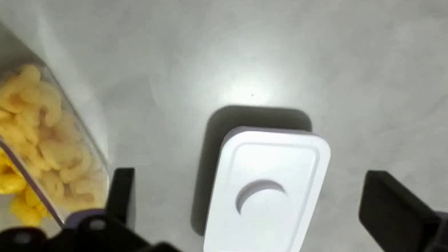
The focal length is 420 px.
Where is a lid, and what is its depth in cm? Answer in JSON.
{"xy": [274, 160], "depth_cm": 39.6}
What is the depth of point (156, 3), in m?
0.352
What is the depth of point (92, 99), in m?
0.387
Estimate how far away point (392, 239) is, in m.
0.139
